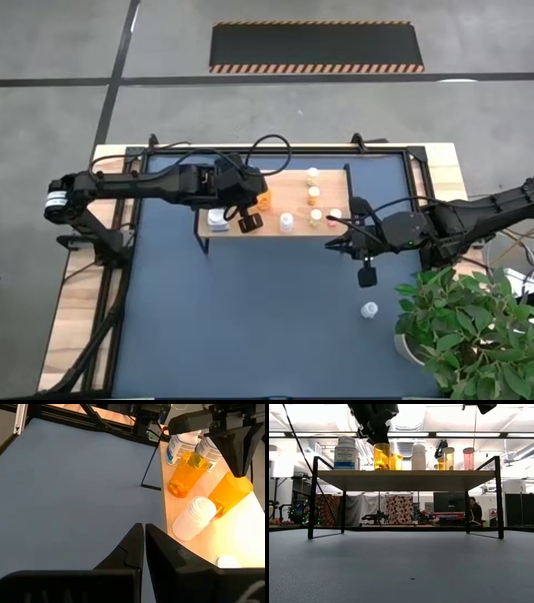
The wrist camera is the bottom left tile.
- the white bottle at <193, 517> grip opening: 32 millimetres
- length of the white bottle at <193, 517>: 63 millimetres
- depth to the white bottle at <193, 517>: 209 millimetres
